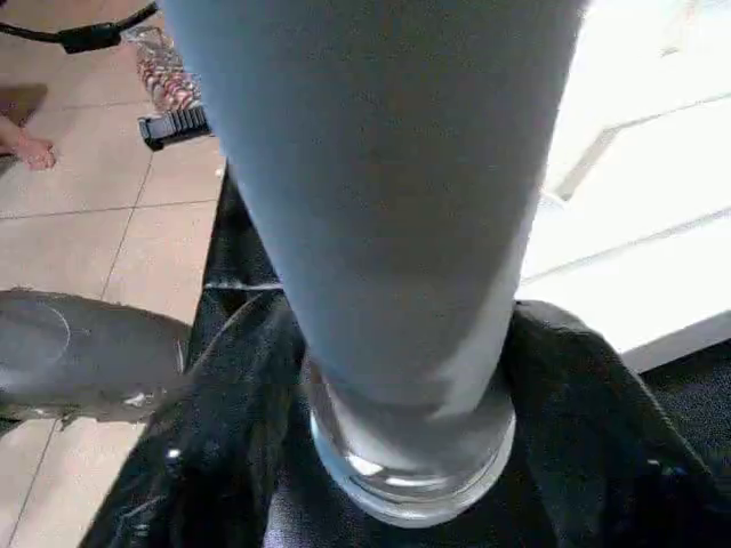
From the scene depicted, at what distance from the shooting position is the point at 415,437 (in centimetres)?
9.5

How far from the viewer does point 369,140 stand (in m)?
0.048

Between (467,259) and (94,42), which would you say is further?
(94,42)

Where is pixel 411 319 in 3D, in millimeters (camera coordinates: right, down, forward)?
(7, 7, 67)

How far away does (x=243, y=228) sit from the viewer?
0.211 meters

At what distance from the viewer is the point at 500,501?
0.148 metres

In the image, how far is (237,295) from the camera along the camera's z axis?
0.191 m

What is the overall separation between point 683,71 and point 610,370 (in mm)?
272

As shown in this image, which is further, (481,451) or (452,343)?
(481,451)

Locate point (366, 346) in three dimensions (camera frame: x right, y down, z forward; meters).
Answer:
(0.001, 0.012, 0.074)

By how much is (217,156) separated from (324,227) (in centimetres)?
129.6

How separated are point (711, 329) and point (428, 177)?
0.609 ft

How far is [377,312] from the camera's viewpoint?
0.220ft

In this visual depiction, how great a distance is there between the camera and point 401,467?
0.103 metres

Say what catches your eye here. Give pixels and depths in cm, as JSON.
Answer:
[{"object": "upright leg", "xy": [388, 228], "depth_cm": 5.5}]

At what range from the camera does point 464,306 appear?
6.7cm

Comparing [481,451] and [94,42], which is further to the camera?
[94,42]

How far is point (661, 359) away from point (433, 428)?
136mm
